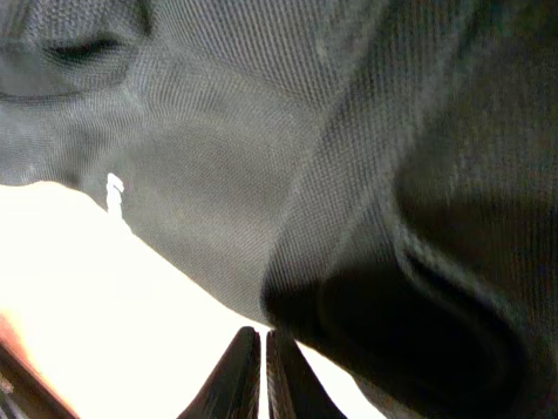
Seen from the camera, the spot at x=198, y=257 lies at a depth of 13.1 centimeters.
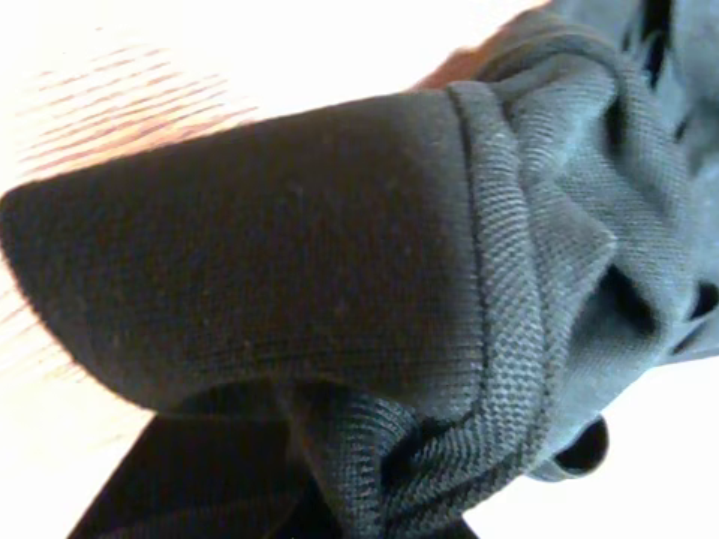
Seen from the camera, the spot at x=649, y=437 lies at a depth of 30.5 centimeters.
